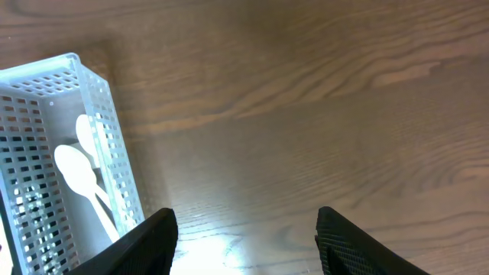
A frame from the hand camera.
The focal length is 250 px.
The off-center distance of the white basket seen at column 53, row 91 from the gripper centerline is 27.8 cm to the left.
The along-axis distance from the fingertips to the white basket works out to 28.1 cm.
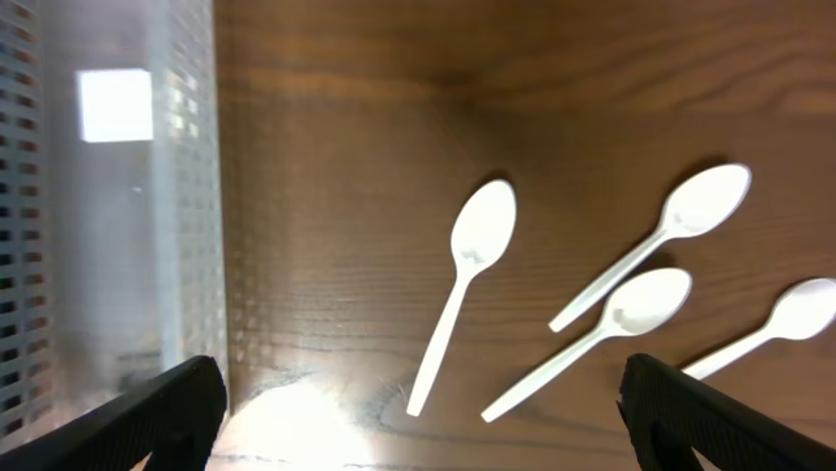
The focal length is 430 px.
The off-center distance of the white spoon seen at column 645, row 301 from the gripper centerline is 16.2 cm to the right.
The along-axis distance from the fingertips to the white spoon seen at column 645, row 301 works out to 18.0 cm.
